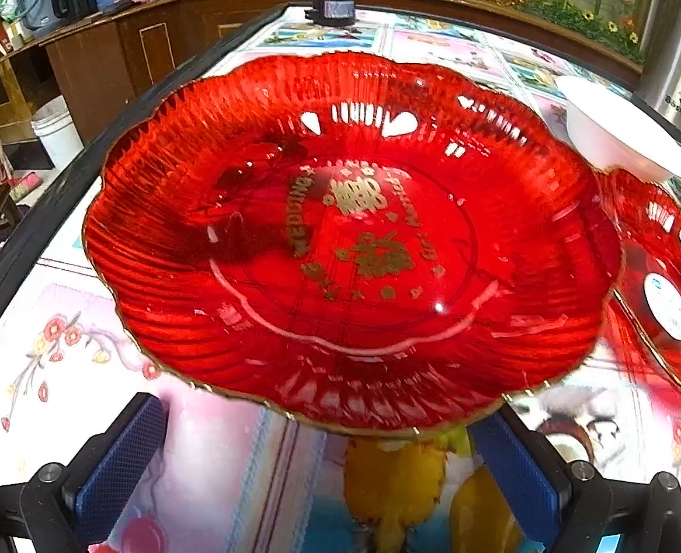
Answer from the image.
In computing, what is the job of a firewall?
A firewall monitors network traffic and blocks connections that its rules don't allow.

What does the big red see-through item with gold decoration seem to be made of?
It seems to be made of translucent plastic or glass.

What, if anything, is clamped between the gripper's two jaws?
Nothing is clamped

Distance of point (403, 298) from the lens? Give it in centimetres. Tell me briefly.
Somewhere near 14.0 centimetres.

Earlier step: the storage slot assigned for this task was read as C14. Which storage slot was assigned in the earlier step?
The assigned storage slot was C14.

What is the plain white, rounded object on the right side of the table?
A bowl

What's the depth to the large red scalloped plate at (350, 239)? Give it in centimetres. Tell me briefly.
15.6 centimetres or so.

